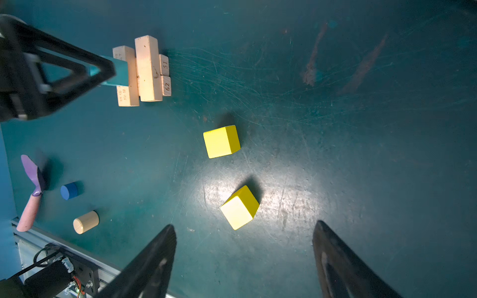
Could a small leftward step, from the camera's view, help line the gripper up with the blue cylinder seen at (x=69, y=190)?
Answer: Yes
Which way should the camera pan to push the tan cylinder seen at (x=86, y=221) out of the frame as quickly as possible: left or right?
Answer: Right
